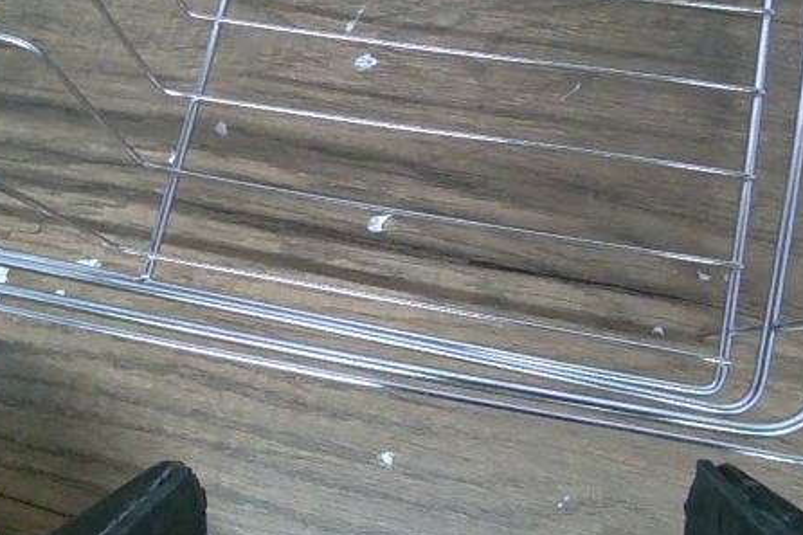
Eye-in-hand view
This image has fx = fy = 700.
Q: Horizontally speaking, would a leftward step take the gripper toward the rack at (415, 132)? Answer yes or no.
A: Yes.
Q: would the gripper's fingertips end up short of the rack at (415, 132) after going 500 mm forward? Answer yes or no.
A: No.
